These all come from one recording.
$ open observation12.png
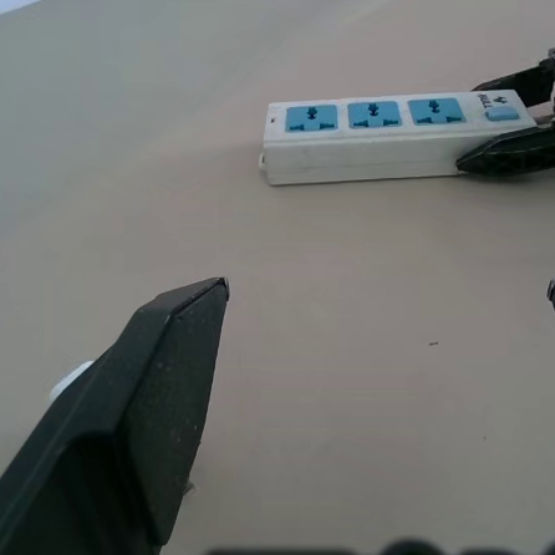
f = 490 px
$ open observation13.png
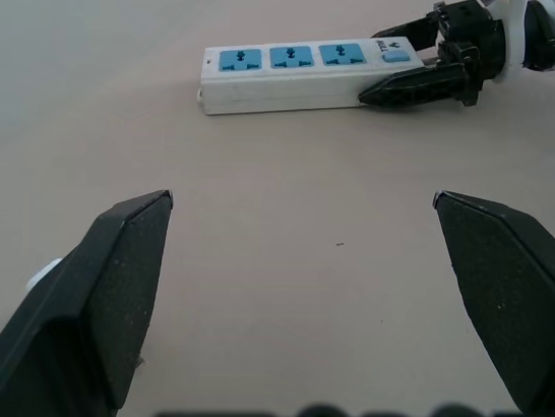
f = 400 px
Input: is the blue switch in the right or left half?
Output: right
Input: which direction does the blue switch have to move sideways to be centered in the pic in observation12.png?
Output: left
